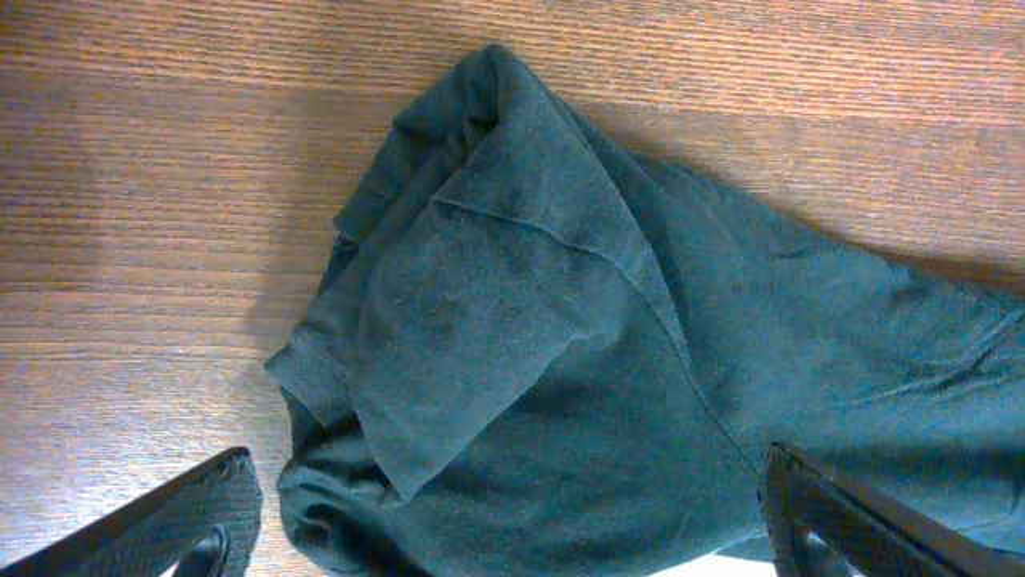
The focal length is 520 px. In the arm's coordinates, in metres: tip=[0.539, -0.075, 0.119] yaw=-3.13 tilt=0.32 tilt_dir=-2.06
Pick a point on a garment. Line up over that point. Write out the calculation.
Garment: at (529, 305)
Going straight down, the gripper lands at: (472, 346)
Error right in the picture ≈ 0.019 m
Error up in the picture ≈ 0.014 m
Picture right, in the arm's axes = (cos(yaw), sin(yaw)) = (cos(-3.13), sin(-3.13)) = (-1.000, -0.012)
Picture up, in the arm's axes = (-sin(yaw), cos(yaw)) = (0.012, -1.000)
Move = error right × picture right + error up × picture up = 0.019 × (-1.000, -0.012) + 0.014 × (0.012, -1.000) = (-0.019, -0.014) m
Goal = tip + move = (0.539, -0.075) + (-0.019, -0.014) = (0.520, -0.089) m
Distance to move = √((-0.019)² + (-0.014)²) = 0.024 m
Lined up to begin with (within 0.02 m)? 0.024 ≥ 0.02, so no
